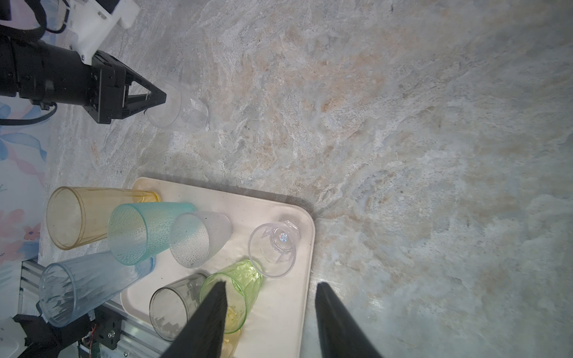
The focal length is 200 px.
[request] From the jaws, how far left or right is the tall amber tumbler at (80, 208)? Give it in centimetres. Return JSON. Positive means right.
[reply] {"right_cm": -26.7}
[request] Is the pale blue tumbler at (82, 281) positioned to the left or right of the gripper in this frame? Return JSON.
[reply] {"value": "left"}
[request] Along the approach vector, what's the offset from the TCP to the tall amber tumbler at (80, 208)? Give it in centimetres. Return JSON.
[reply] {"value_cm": 16.5}
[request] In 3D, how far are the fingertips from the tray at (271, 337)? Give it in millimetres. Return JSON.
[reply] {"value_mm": 305}
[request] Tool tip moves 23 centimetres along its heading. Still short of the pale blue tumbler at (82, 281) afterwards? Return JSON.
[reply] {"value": false}
